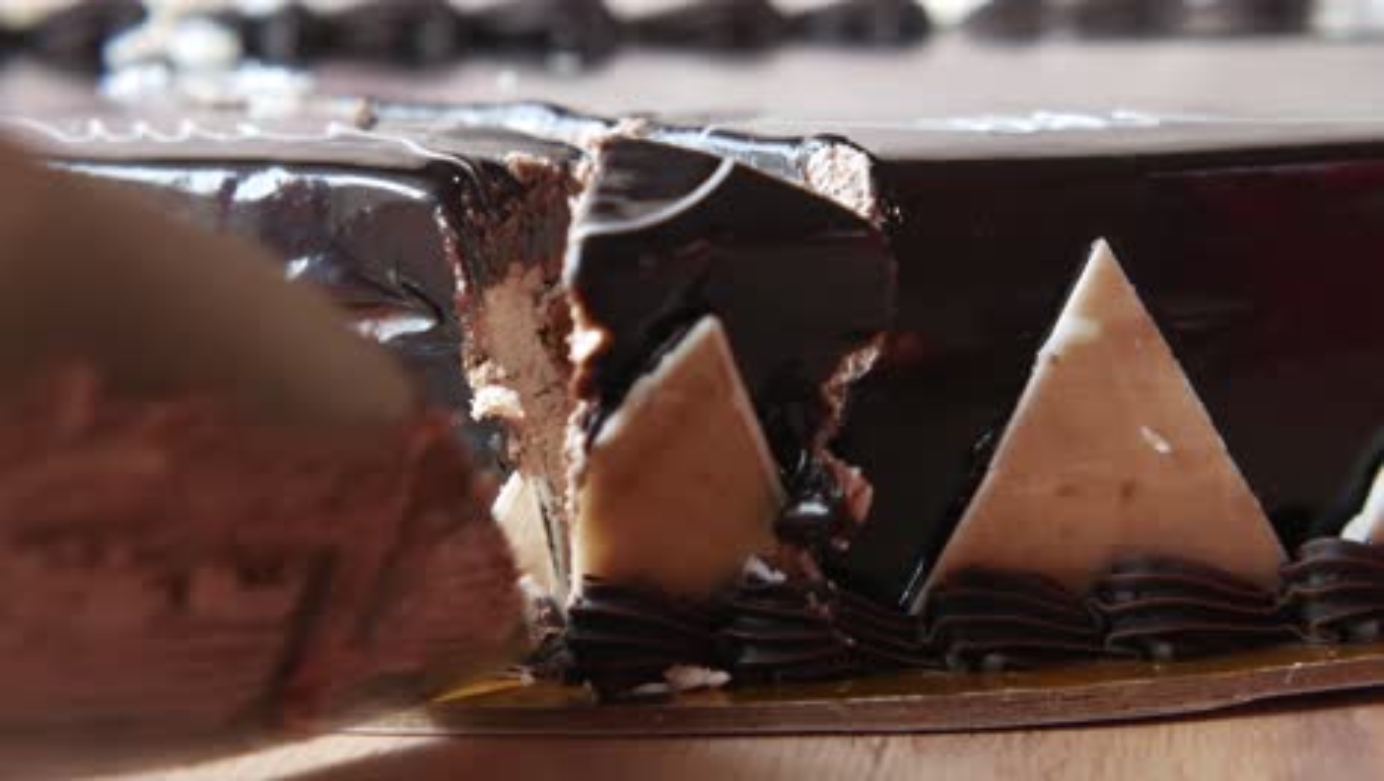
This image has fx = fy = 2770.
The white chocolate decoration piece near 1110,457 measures 1.5 in across.
